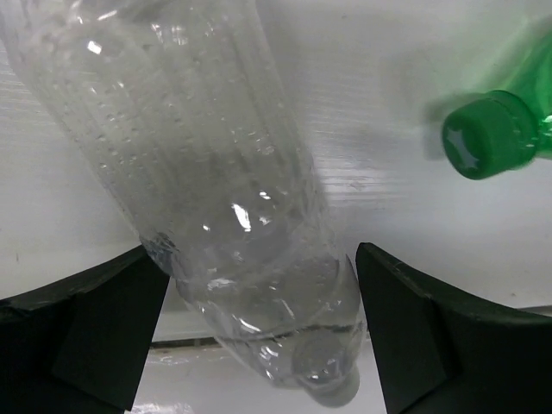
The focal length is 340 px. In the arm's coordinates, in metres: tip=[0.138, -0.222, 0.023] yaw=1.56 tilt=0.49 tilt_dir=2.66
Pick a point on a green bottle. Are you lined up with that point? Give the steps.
Green bottle: pixel (495, 134)
Spot straight below the gripper: (262, 248)
Offset right in the image ≈ 0.080 m
Offset up in the image ≈ 0.053 m
Image right, in the arm's axes = (cos(yaw), sin(yaw)) = (cos(1.56), sin(1.56)) = (0.011, 1.000)
Image up, in the arm's axes = (-sin(yaw), cos(yaw)) = (-1.000, 0.011)
Move = offset right × image right + offset up × image up = 0.080 × (0.011, 1.000) + 0.053 × (-1.000, 0.011) = (-0.052, 0.081) m
Target = tip + move = (0.138, -0.222) + (-0.052, 0.081) = (0.086, -0.141) m
Distance to move = √((-0.052)² + 0.081²) = 0.096 m
Lined up (within 0.02 m)? 0.096 ≥ 0.02, so no
